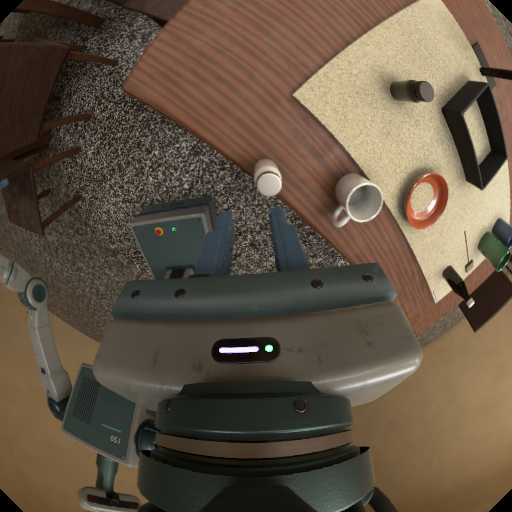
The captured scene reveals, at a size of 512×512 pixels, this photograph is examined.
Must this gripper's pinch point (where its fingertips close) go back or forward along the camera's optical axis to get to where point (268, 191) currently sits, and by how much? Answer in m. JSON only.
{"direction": "forward", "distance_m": 0.123}

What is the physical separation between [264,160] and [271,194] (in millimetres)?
81

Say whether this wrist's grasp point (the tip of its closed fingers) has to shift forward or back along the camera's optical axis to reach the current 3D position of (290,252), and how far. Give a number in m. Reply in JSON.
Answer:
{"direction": "back", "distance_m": 0.054}

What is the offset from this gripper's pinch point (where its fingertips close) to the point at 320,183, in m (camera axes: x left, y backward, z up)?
(-0.125, -0.203, 0.109)

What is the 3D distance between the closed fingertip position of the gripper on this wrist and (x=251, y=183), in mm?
1027

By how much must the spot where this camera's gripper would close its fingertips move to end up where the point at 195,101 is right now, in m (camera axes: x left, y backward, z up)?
(0.097, -0.107, 0.228)

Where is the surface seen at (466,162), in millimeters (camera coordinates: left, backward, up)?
(-487, -268, 216)

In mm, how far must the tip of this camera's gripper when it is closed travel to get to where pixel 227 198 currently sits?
1066

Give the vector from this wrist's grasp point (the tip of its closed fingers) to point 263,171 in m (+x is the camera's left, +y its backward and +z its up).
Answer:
(-0.014, -0.125, 0.095)

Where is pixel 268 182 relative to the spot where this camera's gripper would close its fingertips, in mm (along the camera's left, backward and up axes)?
(-21, -115, 74)

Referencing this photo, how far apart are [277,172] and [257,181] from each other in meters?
0.04

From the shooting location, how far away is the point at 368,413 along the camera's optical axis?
2.99m

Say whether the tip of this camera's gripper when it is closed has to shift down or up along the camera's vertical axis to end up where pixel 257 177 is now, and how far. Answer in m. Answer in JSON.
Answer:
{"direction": "up", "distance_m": 0.085}

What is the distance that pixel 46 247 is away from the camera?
4.367 ft

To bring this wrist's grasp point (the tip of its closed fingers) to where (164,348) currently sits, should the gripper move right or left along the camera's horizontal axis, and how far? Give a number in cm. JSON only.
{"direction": "left", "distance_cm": 2.4}

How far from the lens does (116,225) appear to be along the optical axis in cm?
124.6

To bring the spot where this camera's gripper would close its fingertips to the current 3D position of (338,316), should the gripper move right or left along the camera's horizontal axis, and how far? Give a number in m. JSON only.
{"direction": "right", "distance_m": 0.029}

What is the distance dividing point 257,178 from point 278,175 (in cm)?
3.1

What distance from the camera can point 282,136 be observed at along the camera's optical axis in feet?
1.02

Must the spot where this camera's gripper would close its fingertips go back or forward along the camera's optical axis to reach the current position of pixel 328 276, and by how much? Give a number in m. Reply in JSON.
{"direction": "back", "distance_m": 0.087}
